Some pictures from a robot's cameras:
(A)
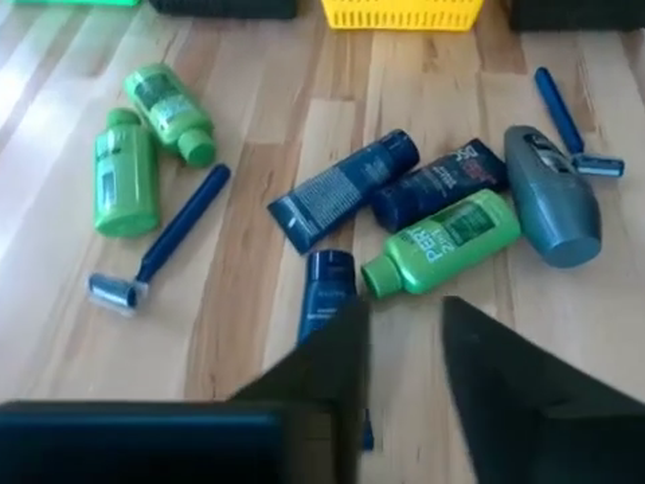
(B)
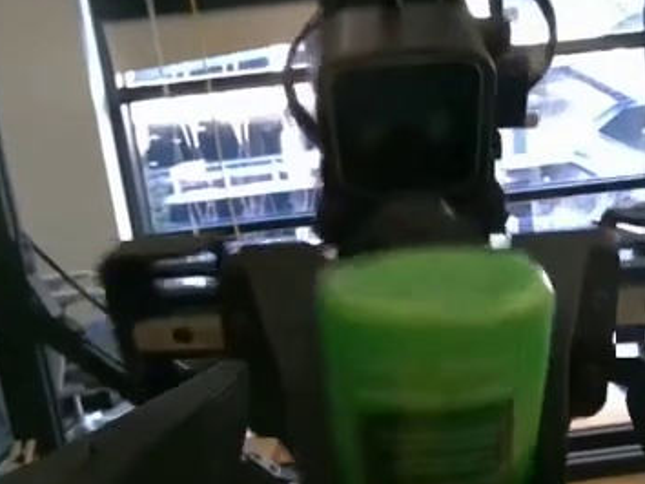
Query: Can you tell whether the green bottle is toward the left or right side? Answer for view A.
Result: right
